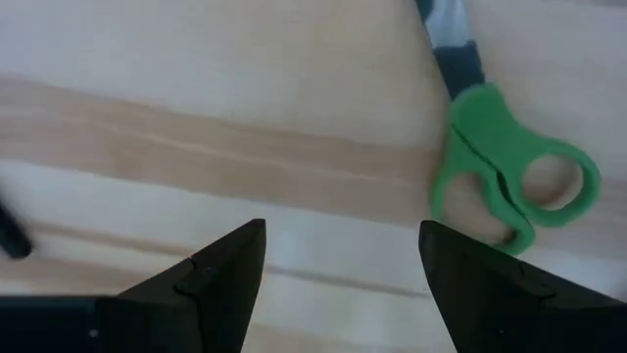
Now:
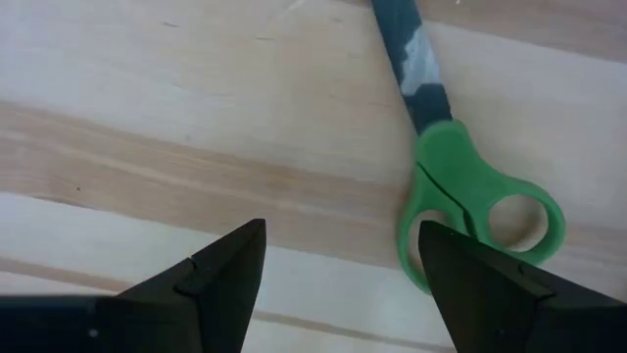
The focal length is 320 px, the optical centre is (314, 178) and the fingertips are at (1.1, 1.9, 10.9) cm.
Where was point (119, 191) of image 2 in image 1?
[168, 166]
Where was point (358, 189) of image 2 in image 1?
[391, 152]
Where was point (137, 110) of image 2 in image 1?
[183, 90]
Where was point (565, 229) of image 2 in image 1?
[600, 186]
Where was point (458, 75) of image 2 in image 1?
[490, 37]
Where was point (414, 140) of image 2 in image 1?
[448, 105]
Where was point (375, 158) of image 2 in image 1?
[408, 121]
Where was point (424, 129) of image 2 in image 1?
[458, 94]
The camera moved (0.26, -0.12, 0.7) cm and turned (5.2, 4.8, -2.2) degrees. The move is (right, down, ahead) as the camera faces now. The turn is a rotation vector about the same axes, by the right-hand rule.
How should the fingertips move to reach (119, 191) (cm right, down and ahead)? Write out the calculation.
In image 1: (168, 166)
Lens distortion: small, but the shift is too small to rely on once the turn is undone
Depth ~ 12.6 cm
Right of the camera = (x - centre x) * depth / focal length = (119 - 314) * 12.6 / 320 = -7.7 cm
Down from the camera = (y - centre y) * depth / focal length = (191 - 178) * 12.6 / 320 = 0.5 cm
Offset = (right, down, depth) - fingertips = (-7.7, 0.5, 12.6) - (1.1, 1.9, 10.9) = (-8.8, -1.4, 1.7) cm
If I closed now, would that point be between the fingertips? no
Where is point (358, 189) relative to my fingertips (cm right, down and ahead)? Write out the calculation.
In image 1: (391, 152)
Lens distortion: small
Without the rotation = (391, 152) rotated by (-5.2, -4.8, 2.2) degrees = (363, 184)
Parallax in x = 363 - 358 = 5 px, too small to triangulate
Depth ~ 11.9 cm
Right of the camera = (x - centre x) * depth / focal length = (358 - 314) * 11.9 / 320 = 1.6 cm
Down from the camera = (y - centre y) * depth / focal length = (189 - 178) * 11.9 / 320 = 0.4 cm
Offset = (right, down, depth) - fingertips = (1.6, 0.4, 11.9) - (1.1, 1.9, 10.9) = (0.5, -1.5, 1.0) cm
If I closed now, would that point be between the fingertips? maybe
